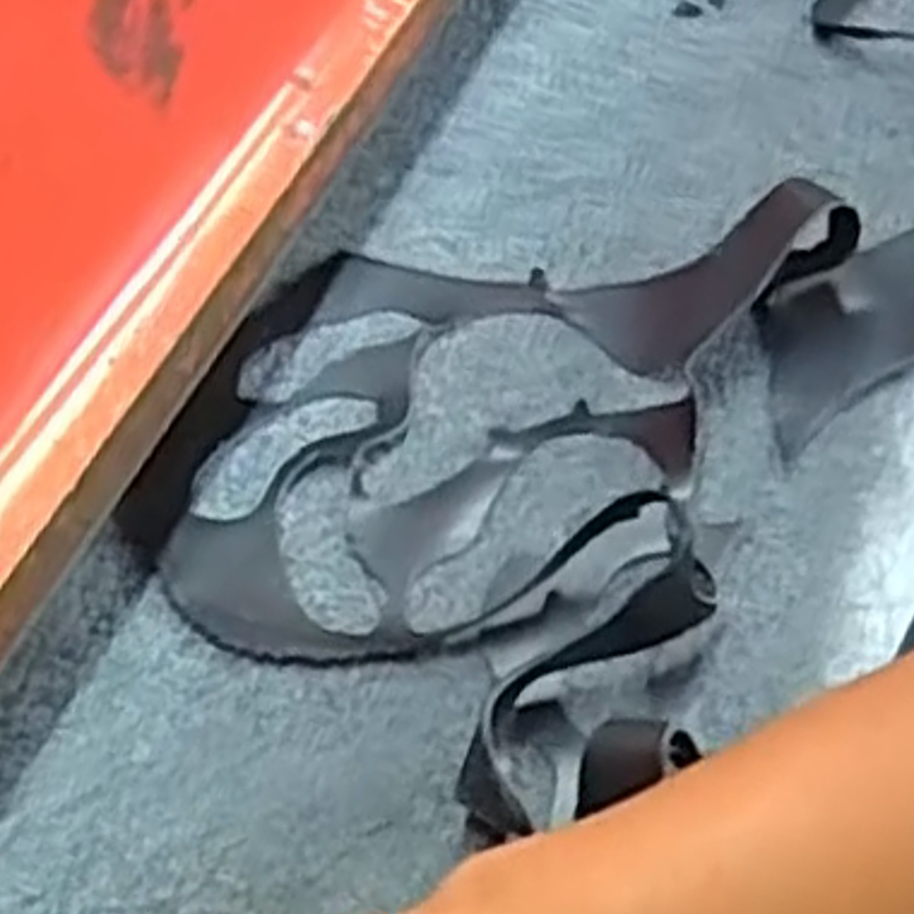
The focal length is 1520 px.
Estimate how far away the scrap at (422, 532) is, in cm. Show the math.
Opposite edges: (209, 641), (812, 179)
Real size ≈ 26.9 cm
Size in pixels = sqrt((812 - 209)^2 + (641 - 179)^2) = 760 px
Distance = focal length * real size / size in pixels = 1520 * 26.9 / 760 = 53.8 cm
